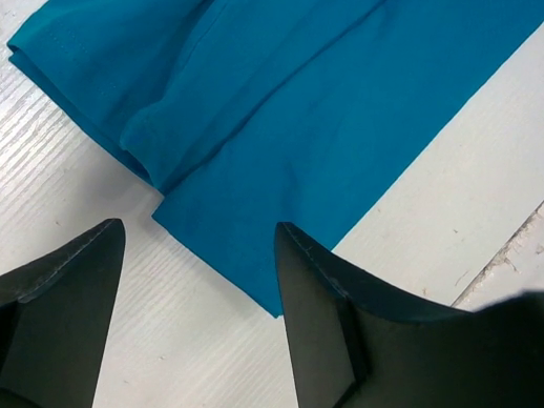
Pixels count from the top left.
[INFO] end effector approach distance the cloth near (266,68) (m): 0.11
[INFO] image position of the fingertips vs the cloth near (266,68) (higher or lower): lower
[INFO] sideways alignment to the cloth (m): right by 0.03
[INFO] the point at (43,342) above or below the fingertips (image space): below
